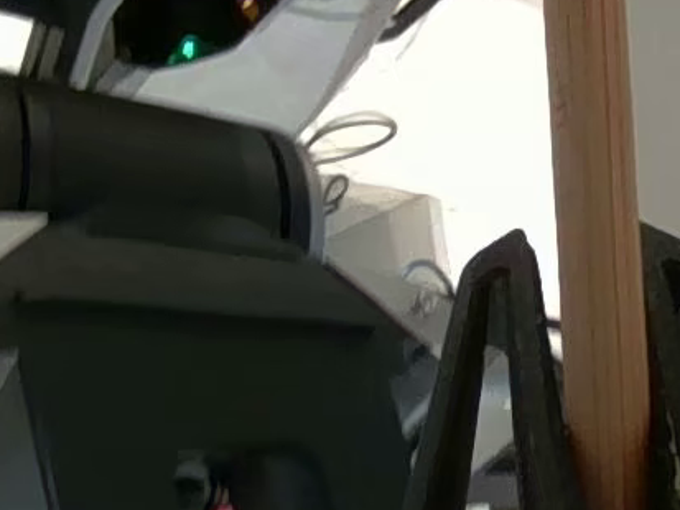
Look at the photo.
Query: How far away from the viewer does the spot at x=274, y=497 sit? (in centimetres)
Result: 44.0 centimetres
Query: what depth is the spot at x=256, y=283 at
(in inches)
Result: 18.1 inches
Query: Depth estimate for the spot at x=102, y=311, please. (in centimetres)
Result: 41.5 centimetres
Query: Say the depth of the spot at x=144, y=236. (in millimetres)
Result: 458 millimetres
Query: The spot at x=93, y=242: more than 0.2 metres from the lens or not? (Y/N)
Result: Y
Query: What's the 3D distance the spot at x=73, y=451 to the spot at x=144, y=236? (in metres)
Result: 0.113 metres
